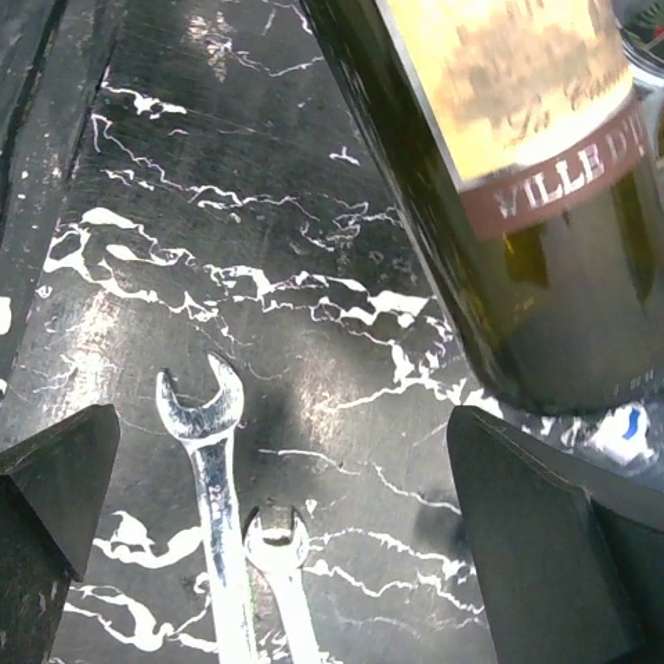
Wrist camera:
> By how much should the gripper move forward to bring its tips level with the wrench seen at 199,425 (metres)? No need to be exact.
around 0.08 metres
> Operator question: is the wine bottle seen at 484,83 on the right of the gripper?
yes
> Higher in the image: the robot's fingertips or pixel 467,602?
the robot's fingertips
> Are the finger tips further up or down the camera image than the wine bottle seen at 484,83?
down
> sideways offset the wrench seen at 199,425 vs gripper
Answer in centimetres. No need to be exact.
left 4 centimetres
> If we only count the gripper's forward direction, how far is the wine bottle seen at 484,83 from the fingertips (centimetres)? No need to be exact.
around 6 centimetres
